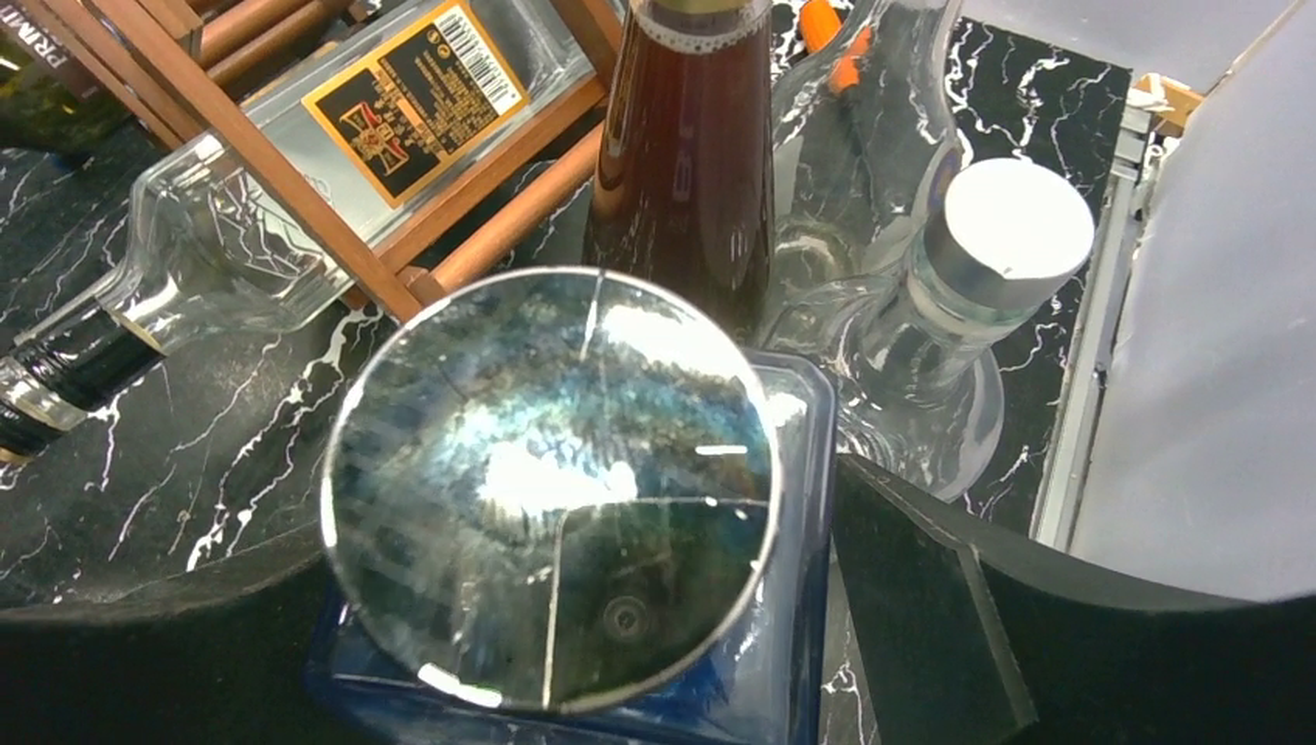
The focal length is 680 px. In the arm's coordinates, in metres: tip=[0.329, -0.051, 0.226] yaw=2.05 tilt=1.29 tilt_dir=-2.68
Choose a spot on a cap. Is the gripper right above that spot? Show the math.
Cap: at (1012, 228)
Spot straight below the gripper: (650, 465)
Gap right in the picture ≈ 0.077 m
Gap up in the picture ≈ 0.044 m
Picture right, in the arm's axes = (cos(yaw), sin(yaw)) = (cos(2.05), sin(2.05)) = (-0.461, 0.887)
Picture up, in the arm's axes = (-sin(yaw), cos(yaw)) = (-0.887, -0.461)
Move = gap right × picture right + gap up × picture up = 0.077 × (-0.461, 0.887) + 0.044 × (-0.887, -0.461) = (-0.075, 0.048) m
Target = tip + move = (0.329, -0.051) + (-0.075, 0.048) = (0.254, -0.003) m
Length of the move = √((-0.075)² + 0.048²) = 0.089 m
Lined up (within 0.02 m)? 0.089 ≥ 0.02, so no
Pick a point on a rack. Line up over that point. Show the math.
Rack: at (185, 93)
Spot straight below the gripper: (650, 465)
Gap right in the picture ≈ -0.124 m
Gap up in the picture ≈ 0.100 m
Picture right, in the arm's axes = (cos(yaw), sin(yaw)) = (cos(2.05), sin(2.05)) = (-0.461, 0.887)
Picture up, in the arm's axes = (-sin(yaw), cos(yaw)) = (-0.887, -0.461)
Move = gap right × picture right + gap up × picture up = -0.124 × (-0.461, 0.887) + 0.100 × (-0.887, -0.461) = (-0.032, -0.156) m
Target = tip + move = (0.329, -0.051) + (-0.032, -0.156) = (0.297, -0.207) m
Length of the move = √((-0.032)² + (-0.156)²) = 0.159 m
Lined up already (within 0.02 m)? 0.159 ≥ 0.02, so no
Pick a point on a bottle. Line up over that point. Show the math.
Bottle: at (678, 228)
Spot straight below the gripper: (650, 465)
Gap right in the picture ≈ 0.009 m
Gap up in the picture ≈ 0.071 m
Picture right, in the arm's axes = (cos(yaw), sin(yaw)) = (cos(2.05), sin(2.05)) = (-0.461, 0.887)
Picture up, in the arm's axes = (-sin(yaw), cos(yaw)) = (-0.887, -0.461)
Move = gap right × picture right + gap up × picture up = 0.009 × (-0.461, 0.887) + 0.071 × (-0.887, -0.461) = (-0.067, -0.025) m
Target = tip + move = (0.329, -0.051) + (-0.067, -0.025) = (0.262, -0.076) m
Length of the move = √((-0.067)² + (-0.025)²) = 0.072 m
Lined up already (within 0.02 m)? 0.072 ≥ 0.02, so no
